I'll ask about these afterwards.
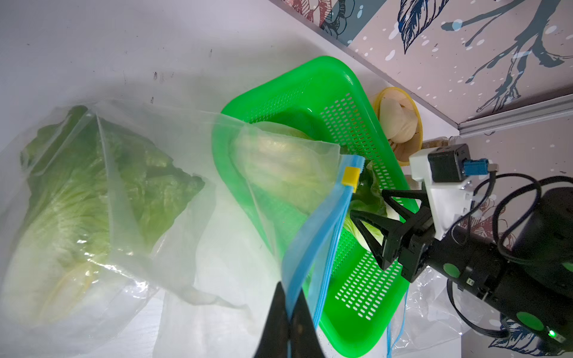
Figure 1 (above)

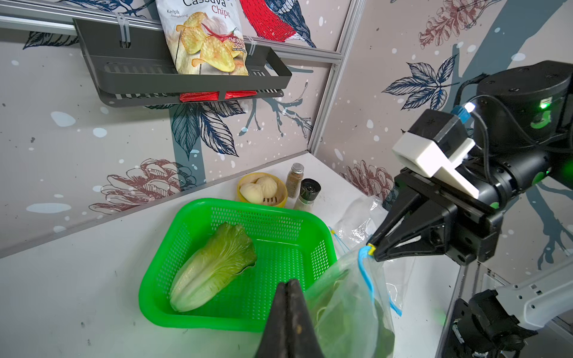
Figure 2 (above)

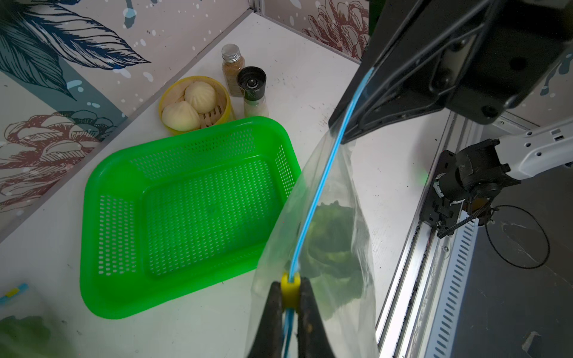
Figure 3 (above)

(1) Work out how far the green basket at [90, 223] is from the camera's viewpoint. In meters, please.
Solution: Approximately 0.331 m.
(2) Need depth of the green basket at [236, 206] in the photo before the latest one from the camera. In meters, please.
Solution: I'd estimate 0.523 m.
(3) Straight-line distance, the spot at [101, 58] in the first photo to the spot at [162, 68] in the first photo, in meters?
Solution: roughly 0.067 m
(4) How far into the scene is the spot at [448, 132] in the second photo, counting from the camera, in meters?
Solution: Approximately 0.159 m.
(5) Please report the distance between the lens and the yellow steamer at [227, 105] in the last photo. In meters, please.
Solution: I'd estimate 0.470 m.
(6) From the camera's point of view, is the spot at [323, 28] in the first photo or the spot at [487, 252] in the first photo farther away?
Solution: The spot at [323, 28] in the first photo is further away.
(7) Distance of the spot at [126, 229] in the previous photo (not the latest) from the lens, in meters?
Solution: It's 0.512 m away.
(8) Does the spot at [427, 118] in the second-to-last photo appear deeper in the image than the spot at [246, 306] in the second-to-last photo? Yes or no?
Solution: No
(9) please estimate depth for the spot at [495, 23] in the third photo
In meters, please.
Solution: It's 0.093 m away.
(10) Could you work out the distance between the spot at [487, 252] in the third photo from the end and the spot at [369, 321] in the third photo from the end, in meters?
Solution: 0.190 m or so.
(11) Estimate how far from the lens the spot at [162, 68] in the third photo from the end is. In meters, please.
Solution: I'd say 0.286 m.
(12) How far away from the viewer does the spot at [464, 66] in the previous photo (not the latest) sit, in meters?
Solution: The spot at [464, 66] in the previous photo (not the latest) sits about 0.589 m away.
